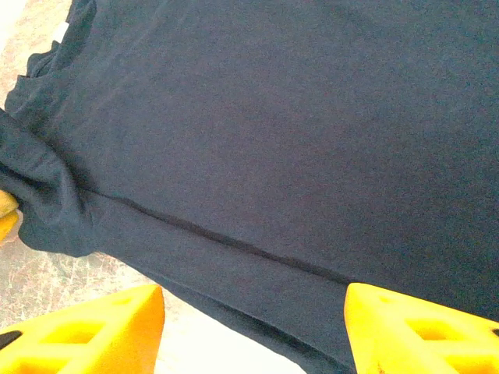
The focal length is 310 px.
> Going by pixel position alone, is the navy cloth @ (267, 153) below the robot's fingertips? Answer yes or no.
no
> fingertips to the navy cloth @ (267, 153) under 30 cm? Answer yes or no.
yes
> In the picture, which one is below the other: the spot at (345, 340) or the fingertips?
the spot at (345, 340)
